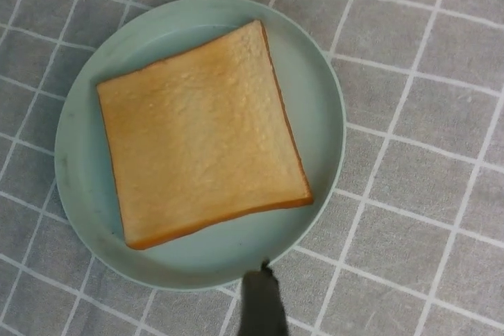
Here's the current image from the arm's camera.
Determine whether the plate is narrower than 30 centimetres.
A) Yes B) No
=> A
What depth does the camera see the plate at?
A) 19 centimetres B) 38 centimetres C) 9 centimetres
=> B
